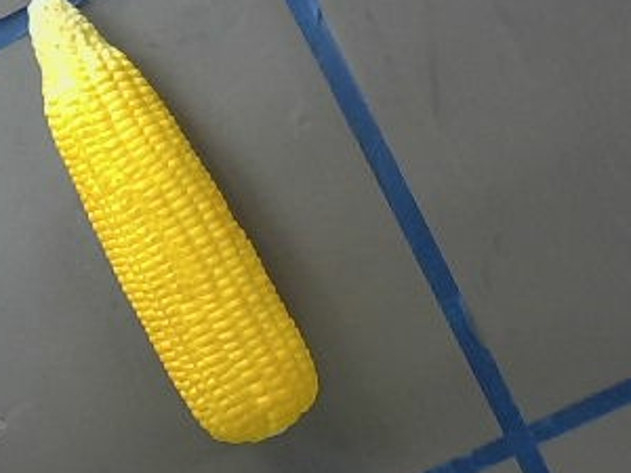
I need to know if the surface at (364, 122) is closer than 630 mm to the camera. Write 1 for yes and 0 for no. 1
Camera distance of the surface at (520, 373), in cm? about 40.0 cm
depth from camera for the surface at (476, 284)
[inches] about 15.5 in
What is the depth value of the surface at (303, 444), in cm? about 40.4 cm
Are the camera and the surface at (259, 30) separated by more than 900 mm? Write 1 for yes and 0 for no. 0
